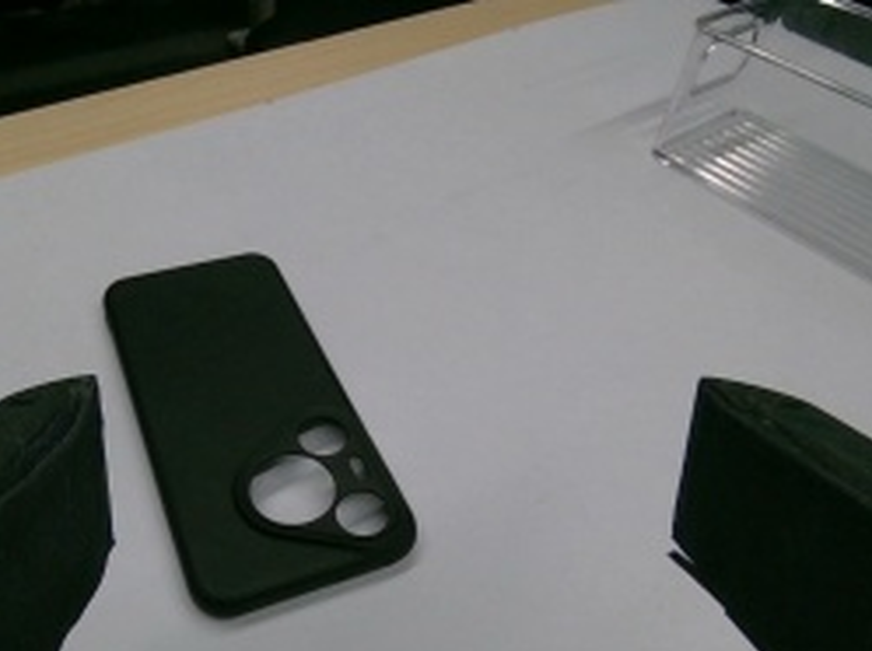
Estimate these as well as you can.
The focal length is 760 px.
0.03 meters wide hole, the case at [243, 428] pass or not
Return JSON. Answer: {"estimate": false}
